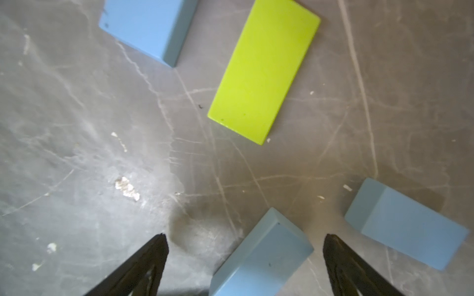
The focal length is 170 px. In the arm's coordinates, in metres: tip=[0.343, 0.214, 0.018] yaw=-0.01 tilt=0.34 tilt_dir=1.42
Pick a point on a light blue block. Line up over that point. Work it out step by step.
Light blue block: at (264, 254)
Where the gripper would land: (242, 241)
Error right in the picture ≈ 0.012 m
Error up in the picture ≈ -0.003 m
Picture right, in the arm's axes = (cos(yaw), sin(yaw)) = (cos(-0.01), sin(-0.01)) = (1.000, -0.010)
Picture up, in the arm's axes = (-sin(yaw), cos(yaw)) = (0.010, 1.000)
Move = error right * picture right + error up * picture up = 0.012 * (1.000, -0.010) + (-0.003) * (0.010, 1.000) = (0.012, -0.003) m
Target = tip + move = (0.343, 0.214) + (0.012, -0.003) = (0.355, 0.211) m
Length of the move = sqrt(0.012^2 + (-0.003)^2) = 0.012 m
Lined up to begin with (within 0.02 m)? 0.012 < 0.02, so yes
